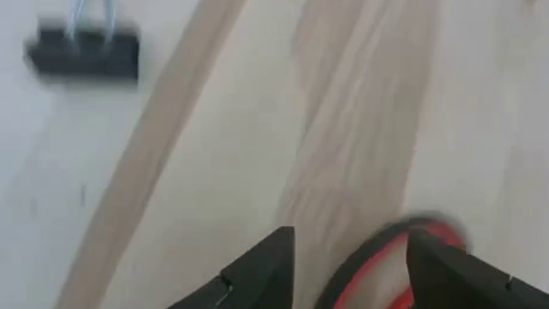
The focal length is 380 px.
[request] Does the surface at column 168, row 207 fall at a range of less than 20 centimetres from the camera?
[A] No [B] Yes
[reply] [B]
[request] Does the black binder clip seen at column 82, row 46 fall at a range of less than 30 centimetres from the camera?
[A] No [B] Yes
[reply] [B]
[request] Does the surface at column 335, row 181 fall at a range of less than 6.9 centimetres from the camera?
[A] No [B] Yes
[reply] [A]
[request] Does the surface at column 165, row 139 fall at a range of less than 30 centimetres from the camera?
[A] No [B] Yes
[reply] [B]
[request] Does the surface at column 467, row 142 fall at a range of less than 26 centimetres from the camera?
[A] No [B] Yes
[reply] [B]
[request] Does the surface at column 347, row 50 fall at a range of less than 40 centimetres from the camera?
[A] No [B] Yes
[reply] [B]
